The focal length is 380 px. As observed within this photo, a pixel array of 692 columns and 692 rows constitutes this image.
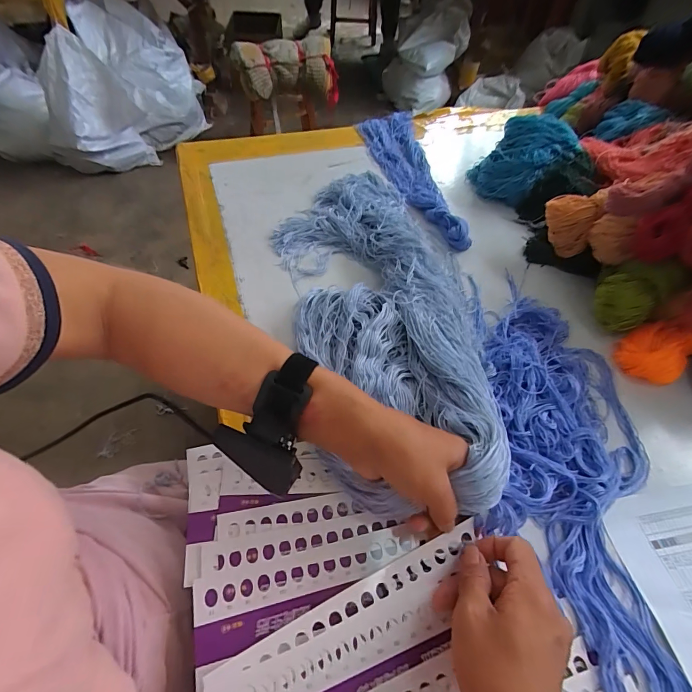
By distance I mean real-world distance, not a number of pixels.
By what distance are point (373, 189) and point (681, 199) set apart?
1.281 ft

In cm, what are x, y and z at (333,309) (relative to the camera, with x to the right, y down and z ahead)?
(-1.5, -4.2, 43.6)

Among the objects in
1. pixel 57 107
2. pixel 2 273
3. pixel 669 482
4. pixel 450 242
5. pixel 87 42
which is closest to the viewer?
pixel 2 273

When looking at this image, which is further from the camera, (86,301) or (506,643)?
(86,301)

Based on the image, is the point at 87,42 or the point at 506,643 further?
the point at 87,42

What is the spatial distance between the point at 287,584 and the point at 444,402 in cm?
20.2

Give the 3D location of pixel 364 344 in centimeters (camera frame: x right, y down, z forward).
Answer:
(1.9, -0.2, 38.8)

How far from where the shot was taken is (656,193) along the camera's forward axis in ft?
1.41

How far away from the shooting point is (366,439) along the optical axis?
268 mm

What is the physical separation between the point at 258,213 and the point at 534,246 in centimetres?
42.5

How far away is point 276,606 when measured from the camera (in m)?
0.29

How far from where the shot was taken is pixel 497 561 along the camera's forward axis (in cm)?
29.6

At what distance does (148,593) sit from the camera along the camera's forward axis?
30.0cm

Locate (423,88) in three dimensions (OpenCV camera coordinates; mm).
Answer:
(437, -1443, 2105)

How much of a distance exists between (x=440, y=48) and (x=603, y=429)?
92.37 inches

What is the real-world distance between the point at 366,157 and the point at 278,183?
174 mm

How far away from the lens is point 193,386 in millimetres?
286

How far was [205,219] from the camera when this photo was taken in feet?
1.86

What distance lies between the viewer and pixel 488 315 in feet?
1.59

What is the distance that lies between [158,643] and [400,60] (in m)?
2.48

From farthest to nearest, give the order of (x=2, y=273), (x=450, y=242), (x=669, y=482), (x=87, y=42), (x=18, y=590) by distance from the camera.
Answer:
1. (x=87, y=42)
2. (x=450, y=242)
3. (x=669, y=482)
4. (x=2, y=273)
5. (x=18, y=590)

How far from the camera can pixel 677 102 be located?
2.052ft

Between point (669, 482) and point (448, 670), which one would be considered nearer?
point (448, 670)
